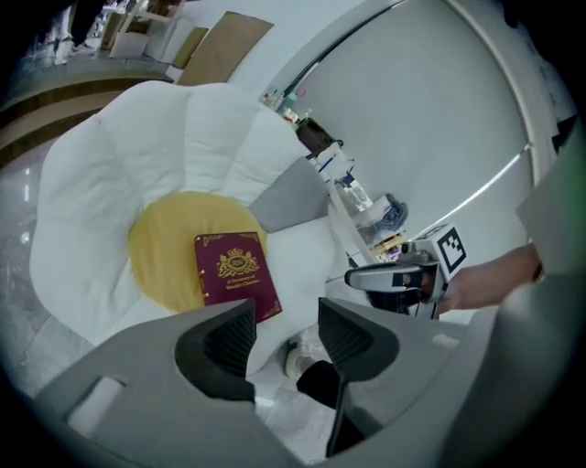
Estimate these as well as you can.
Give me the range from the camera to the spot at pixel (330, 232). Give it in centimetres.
Approximately 53.2 centimetres.
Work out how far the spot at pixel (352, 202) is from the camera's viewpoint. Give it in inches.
The camera is 38.2 inches from the spot at pixel (352, 202).
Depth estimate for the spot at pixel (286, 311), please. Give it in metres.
0.353 metres, roughly.
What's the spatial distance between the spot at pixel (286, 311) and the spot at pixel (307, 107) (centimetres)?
Somewhere around 136.1 centimetres.
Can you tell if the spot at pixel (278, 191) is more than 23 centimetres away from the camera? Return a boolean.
True
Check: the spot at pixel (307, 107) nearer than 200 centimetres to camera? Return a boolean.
True
